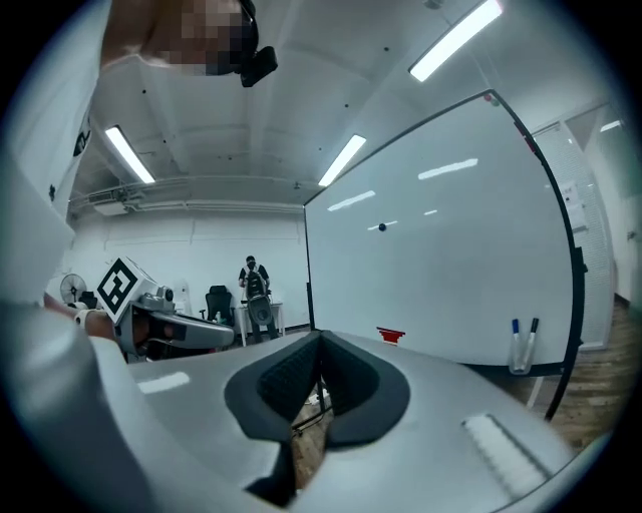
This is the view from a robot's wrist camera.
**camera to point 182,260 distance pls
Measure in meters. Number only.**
2.44

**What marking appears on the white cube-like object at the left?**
A black-and-white square fiducial pattern

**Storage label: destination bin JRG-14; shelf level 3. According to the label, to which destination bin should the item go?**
The item should go to destination bin JRG-14.

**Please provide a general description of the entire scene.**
The photo shows an indoor room with white walls and bright ceiling lights, seen from a gripper with dark jaws in the foreground. A large whiteboard with two markers in a holder stands on the right, and a person is partly visible at the upper left. Another person stands in the background near a black office chair and a table.

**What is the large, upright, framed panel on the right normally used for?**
Writing and drawing with markers

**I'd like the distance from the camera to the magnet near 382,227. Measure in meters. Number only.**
0.60

